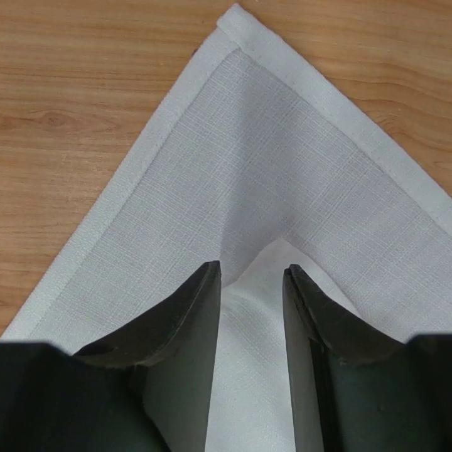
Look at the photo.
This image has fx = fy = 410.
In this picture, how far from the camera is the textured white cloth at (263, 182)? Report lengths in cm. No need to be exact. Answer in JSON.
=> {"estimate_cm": 15}
